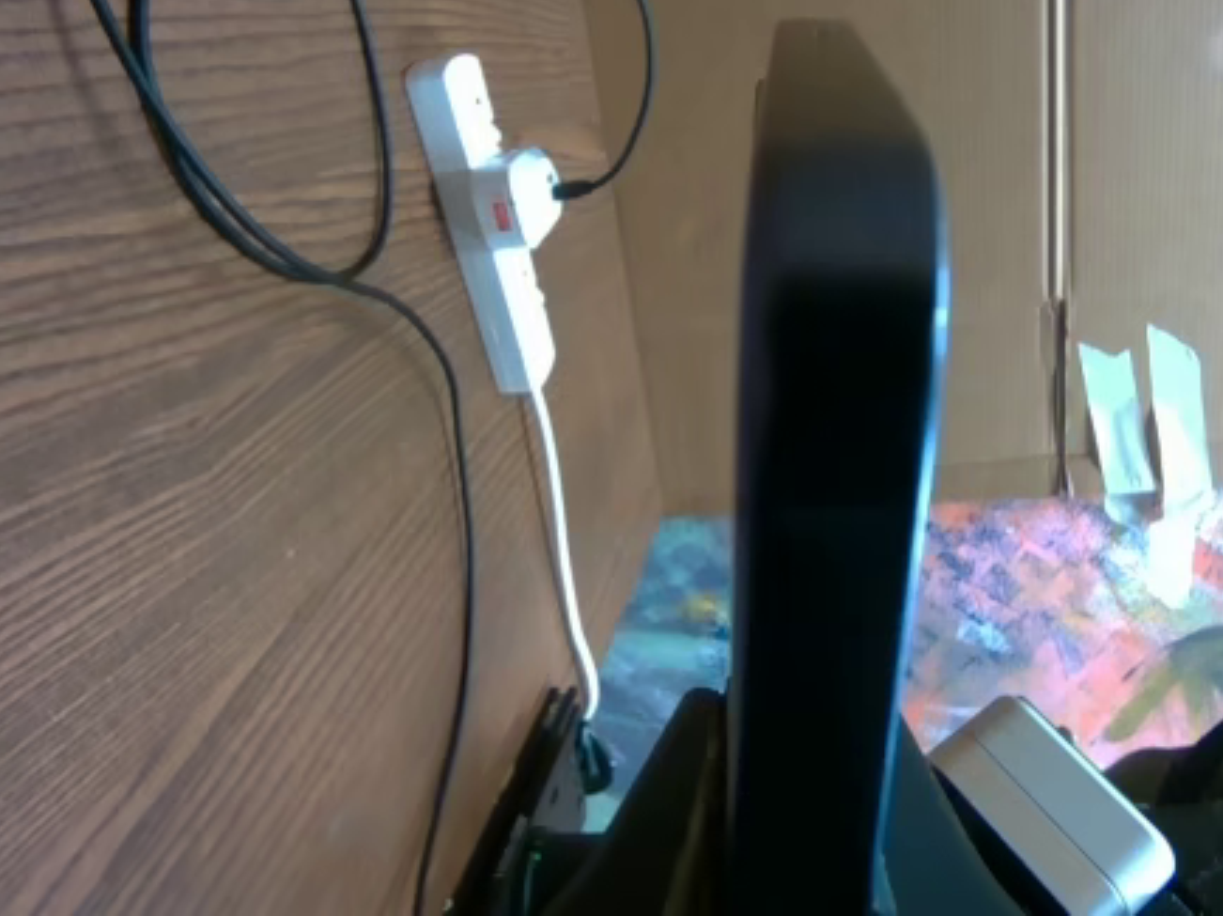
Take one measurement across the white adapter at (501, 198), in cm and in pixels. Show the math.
Actual size ≈ 19.8 cm
Edges: (458, 57), (551, 362)
Apparent size = √((551 - 458)² + (362 - 57)²) = 319 px
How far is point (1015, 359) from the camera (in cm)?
95.0
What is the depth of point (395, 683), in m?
0.441
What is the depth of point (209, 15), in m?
0.344
